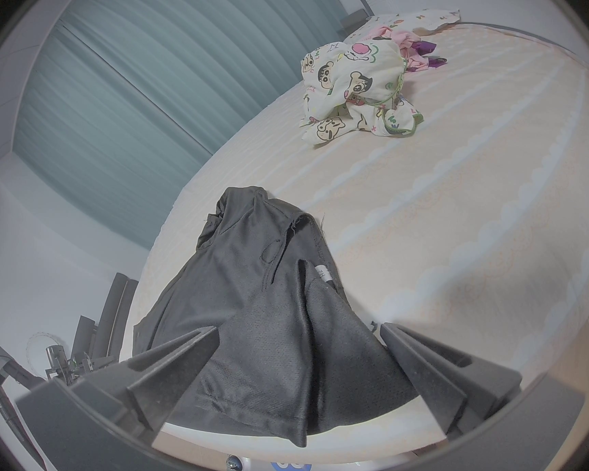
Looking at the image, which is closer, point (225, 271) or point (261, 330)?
point (261, 330)

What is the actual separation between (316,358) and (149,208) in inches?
89.99

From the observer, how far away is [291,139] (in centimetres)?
37.5

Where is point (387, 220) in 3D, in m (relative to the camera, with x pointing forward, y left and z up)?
(0.146, -0.082, 0.013)

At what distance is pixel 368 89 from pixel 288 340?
0.295 m

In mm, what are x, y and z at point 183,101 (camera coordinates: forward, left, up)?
(1078, 893, 1092)

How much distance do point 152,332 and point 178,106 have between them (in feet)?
5.347

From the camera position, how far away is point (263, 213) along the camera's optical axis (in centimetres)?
26.1

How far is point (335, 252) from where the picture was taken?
16.0 cm

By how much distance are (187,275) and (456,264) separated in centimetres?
39.0

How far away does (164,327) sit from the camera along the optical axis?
27.4 centimetres

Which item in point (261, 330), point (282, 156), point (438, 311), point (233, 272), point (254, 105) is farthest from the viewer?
point (254, 105)

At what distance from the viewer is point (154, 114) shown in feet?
3.504

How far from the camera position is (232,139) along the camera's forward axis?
3.314 ft

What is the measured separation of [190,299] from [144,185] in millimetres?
1925

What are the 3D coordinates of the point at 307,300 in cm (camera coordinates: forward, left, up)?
(13.3, -1.0, -5.1)

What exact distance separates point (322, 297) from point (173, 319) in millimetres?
300

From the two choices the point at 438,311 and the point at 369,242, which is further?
the point at 369,242

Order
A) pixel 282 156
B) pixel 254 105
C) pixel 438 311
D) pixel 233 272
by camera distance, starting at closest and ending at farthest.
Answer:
pixel 438 311
pixel 233 272
pixel 282 156
pixel 254 105

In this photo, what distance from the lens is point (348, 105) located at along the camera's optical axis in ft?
0.720

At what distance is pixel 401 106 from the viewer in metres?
0.183

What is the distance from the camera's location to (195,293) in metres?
0.260

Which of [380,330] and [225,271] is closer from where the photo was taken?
[380,330]
